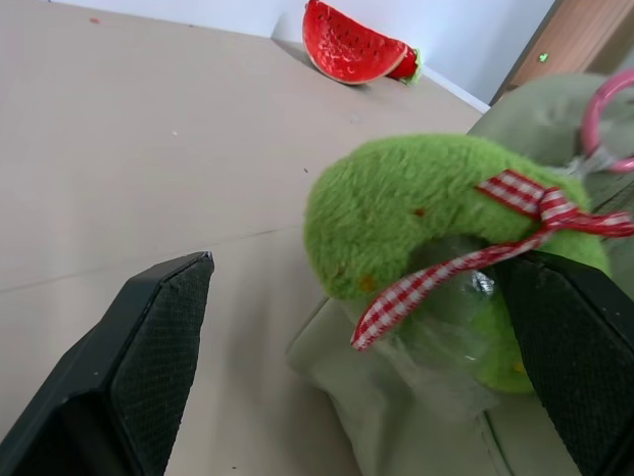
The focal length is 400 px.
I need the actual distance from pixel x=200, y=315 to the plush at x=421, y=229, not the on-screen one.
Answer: 5.4 centimeters
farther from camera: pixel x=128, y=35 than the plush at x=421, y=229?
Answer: yes
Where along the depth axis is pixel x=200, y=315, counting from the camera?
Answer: 9.5 centimeters
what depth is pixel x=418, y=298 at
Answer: 8.8 centimeters
